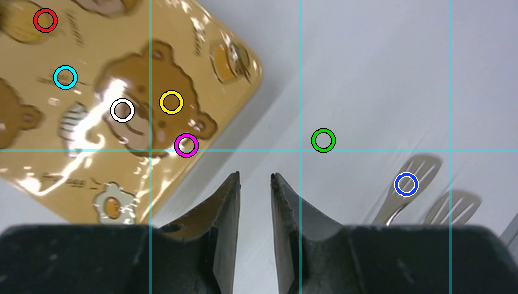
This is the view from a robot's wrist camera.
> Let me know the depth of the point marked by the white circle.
~0.190 m
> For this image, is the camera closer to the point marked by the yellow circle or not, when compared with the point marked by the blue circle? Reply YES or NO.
YES
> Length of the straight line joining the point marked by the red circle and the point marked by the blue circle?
~0.354 m
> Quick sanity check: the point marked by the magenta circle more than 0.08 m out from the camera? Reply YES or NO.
YES
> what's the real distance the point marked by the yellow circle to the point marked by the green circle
~0.158 m
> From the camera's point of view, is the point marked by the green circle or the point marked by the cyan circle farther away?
the point marked by the green circle
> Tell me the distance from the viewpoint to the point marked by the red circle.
~0.175 m
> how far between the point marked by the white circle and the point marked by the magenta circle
~0.051 m
